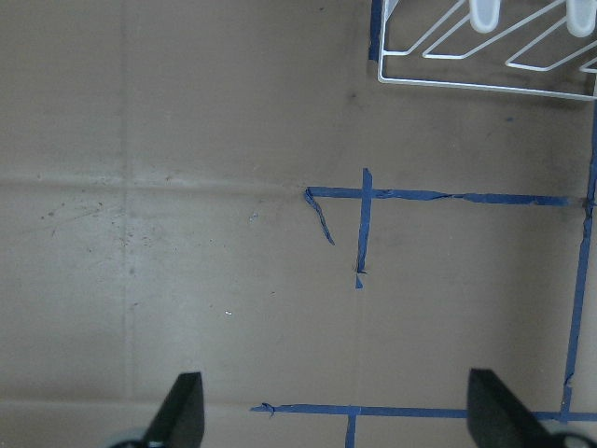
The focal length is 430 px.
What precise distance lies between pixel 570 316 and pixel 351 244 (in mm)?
256

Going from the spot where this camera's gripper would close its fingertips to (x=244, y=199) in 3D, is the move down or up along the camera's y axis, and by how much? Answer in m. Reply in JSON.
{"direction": "up", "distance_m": 0.084}

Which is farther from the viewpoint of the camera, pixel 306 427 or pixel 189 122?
pixel 306 427

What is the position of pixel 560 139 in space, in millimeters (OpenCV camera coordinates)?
(272, -89, 453)

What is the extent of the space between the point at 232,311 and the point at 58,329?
0.190 metres

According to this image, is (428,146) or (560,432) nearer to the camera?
(428,146)

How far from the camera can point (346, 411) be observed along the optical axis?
48.5cm

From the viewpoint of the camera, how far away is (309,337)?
0.474m

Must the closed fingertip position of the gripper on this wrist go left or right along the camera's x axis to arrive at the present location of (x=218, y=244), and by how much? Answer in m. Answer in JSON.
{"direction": "left", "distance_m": 0.099}

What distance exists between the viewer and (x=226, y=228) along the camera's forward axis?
45.9 centimetres

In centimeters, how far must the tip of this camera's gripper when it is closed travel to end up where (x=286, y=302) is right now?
31.2

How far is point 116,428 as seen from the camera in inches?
19.05

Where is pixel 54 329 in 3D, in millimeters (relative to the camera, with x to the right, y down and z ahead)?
(-267, 115, 470)

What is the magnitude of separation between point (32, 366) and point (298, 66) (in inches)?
17.02

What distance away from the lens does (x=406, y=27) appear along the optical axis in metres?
0.437

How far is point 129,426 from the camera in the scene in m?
0.484

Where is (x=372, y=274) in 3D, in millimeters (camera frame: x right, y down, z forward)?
(78, 55, 467)

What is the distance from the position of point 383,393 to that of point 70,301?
1.170ft

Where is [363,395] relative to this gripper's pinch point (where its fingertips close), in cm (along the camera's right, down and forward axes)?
(5.8, 13.3, 32.3)

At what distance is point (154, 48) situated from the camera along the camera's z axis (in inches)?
17.21

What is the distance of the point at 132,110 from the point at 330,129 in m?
0.204

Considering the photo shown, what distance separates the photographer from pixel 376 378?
48.1 cm

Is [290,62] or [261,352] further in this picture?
[261,352]

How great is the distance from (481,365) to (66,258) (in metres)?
0.466

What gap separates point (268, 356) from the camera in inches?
18.75
